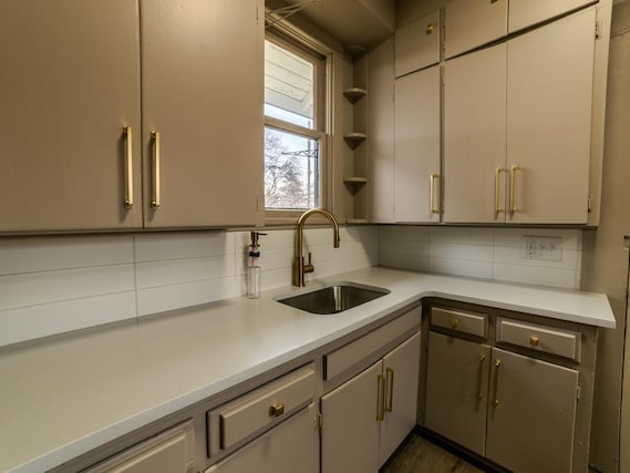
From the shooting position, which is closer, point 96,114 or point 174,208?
point 96,114

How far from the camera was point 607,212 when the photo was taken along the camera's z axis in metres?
1.37

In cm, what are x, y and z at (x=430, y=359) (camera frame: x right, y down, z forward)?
(60, 64, 158)

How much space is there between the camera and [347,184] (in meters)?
2.06

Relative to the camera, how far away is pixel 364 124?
201cm

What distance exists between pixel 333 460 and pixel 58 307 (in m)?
1.04

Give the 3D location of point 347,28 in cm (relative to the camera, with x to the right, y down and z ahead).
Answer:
(19, -121, 178)

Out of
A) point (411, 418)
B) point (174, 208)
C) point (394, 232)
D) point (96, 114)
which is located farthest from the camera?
point (394, 232)

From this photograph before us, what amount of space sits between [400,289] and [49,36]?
59.4 inches

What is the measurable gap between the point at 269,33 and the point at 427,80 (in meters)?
0.89

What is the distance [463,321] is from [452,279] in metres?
0.41

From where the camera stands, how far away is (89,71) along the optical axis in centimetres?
77

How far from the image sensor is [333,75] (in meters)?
1.90

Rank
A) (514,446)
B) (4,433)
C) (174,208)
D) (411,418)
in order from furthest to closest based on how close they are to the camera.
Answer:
(411,418)
(514,446)
(174,208)
(4,433)

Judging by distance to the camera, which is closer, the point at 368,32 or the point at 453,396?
the point at 453,396

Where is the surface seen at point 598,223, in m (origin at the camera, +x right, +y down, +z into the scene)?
(1.22, -0.06, 1.27)

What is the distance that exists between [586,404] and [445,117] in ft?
4.71

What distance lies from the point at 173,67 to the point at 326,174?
45.1 inches

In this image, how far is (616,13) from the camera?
132cm

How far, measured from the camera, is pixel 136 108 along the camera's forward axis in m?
0.84

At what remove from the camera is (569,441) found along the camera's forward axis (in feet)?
3.93

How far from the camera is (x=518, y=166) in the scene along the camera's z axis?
4.59 ft
